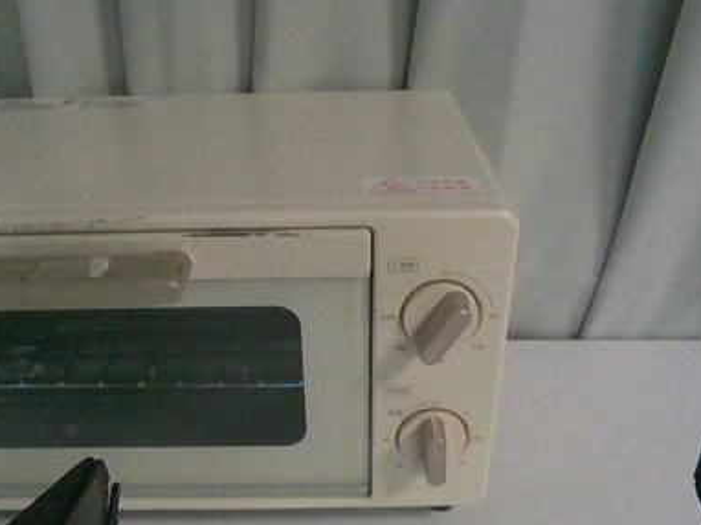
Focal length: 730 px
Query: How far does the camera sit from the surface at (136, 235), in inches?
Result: Looks like 12 in.
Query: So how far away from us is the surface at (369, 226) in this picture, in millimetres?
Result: The camera is 307 mm from the surface at (369, 226).
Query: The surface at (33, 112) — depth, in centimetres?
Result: Close to 44 cm.
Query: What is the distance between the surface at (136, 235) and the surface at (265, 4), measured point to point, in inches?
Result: approx 8 in
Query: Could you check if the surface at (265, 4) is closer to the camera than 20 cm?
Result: no
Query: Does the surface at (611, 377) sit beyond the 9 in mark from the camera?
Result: yes
